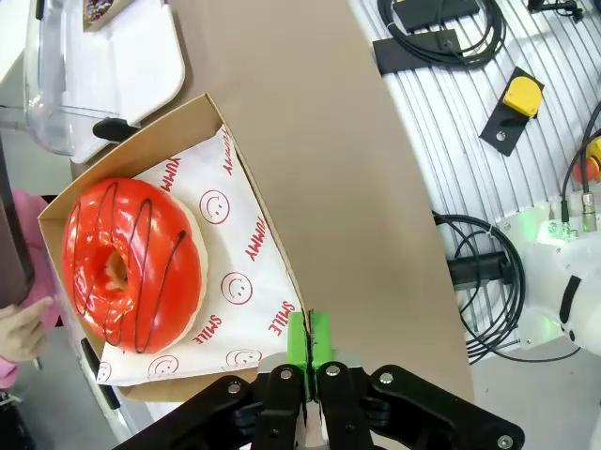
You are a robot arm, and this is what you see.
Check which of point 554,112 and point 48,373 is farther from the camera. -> Point 48,373 is deeper.
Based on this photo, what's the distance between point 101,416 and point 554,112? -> About 2.999 m, straight-line.
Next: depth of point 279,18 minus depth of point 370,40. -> My estimate is -0.094 m.
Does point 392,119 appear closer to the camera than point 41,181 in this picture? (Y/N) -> Y
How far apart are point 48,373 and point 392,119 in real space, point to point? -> Approximately 3.294 m.
